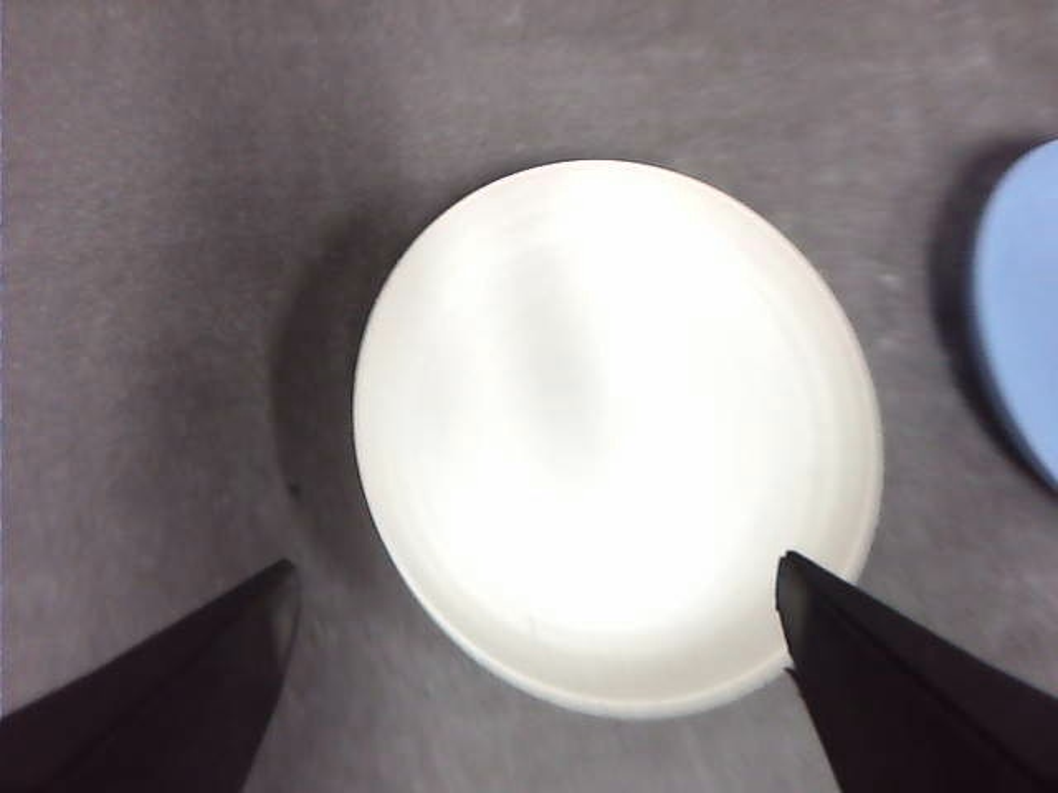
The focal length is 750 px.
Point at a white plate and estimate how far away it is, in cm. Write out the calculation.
Location: (612, 428)
Edges: (454, 641), (775, 229)
Span in the image = √((775 - 454)² + (641 - 229)²) = 522 px
Real span ≈ 20.7 cm
Depth = focal length × real span / span in the image = 750 × 20.7 / 522 = 29.7 cm
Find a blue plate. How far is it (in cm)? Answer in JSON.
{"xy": [1025, 314], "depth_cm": 35.5}
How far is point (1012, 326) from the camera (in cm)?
34.7
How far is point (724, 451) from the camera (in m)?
0.305
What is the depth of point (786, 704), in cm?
29.5
